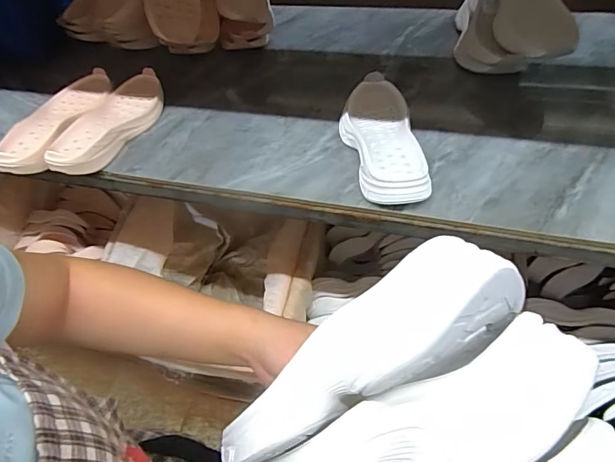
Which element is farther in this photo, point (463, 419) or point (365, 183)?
point (365, 183)

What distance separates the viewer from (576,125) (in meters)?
0.902

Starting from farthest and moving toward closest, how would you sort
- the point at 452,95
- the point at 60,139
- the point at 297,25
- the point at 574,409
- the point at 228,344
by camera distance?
the point at 297,25, the point at 452,95, the point at 60,139, the point at 228,344, the point at 574,409

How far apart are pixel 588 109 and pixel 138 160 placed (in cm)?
84.6

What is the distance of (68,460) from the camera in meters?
0.218

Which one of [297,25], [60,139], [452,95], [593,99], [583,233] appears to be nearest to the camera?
[583,233]

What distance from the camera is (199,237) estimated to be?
51.17 inches

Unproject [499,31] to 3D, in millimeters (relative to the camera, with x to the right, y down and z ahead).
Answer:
(336, -355, 787)

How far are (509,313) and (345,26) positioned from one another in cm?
88.7

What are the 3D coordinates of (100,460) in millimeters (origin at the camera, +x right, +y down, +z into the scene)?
(-118, 130, 238)

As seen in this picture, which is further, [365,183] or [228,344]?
[365,183]

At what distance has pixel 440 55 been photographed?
846 millimetres

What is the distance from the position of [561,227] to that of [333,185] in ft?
0.944

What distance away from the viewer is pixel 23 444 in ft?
0.668

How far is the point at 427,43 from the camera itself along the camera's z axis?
0.887 m

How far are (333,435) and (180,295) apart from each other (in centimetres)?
18.7

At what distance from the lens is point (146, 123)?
72.7 cm

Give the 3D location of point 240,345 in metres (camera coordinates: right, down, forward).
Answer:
(-0.058, 0.097, 0.366)

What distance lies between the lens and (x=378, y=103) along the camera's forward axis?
0.709 m

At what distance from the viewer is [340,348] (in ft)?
0.816

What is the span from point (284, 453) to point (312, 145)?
0.490 meters

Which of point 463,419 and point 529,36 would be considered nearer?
point 463,419

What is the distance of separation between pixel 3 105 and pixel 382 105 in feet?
2.455
